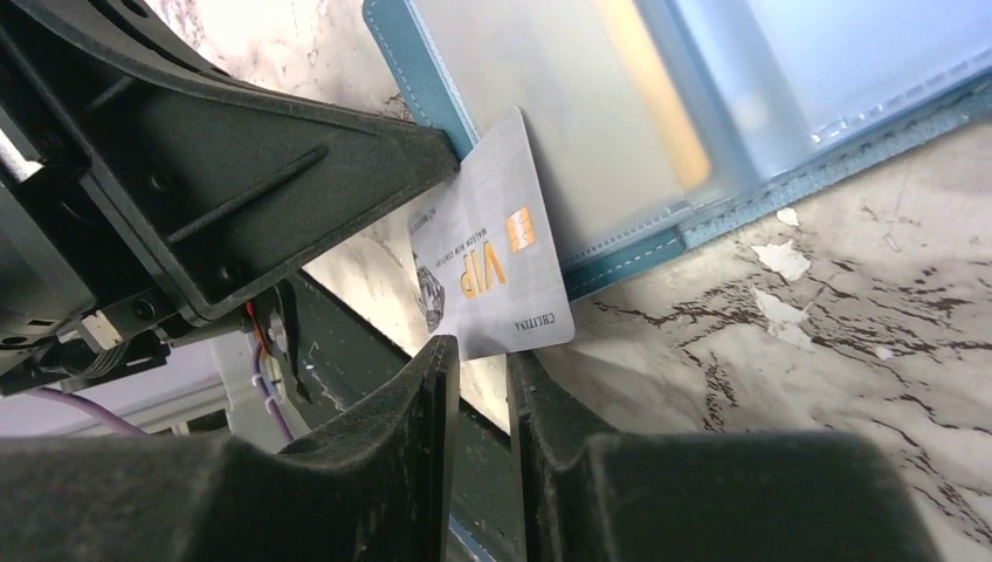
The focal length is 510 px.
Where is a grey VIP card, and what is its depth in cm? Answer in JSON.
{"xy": [480, 228], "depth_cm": 14.2}
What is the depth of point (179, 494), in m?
0.031
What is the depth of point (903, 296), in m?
0.075
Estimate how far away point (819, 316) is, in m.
0.085
